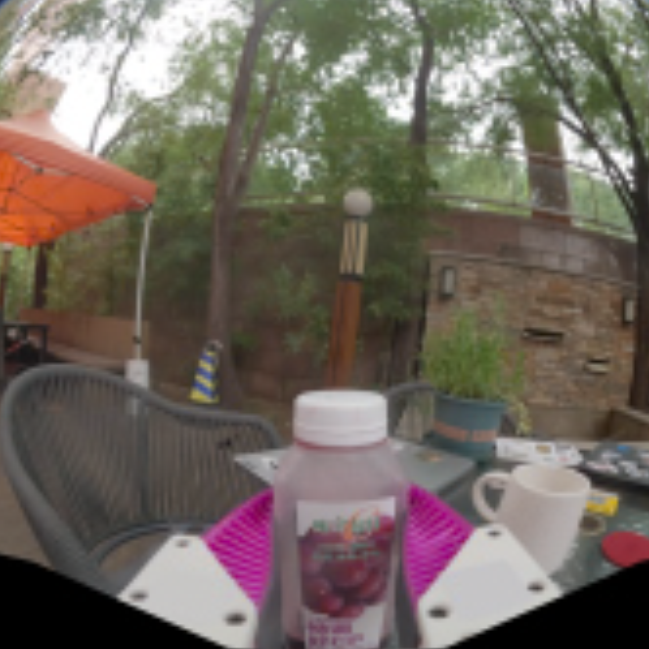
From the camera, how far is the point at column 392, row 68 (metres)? 2.87
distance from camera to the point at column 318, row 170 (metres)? 3.05
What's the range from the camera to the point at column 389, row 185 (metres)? 2.95
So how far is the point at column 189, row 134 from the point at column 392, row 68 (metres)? 2.31
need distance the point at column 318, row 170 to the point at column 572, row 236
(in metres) 2.74
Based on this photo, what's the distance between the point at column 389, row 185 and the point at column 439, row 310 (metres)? 1.28
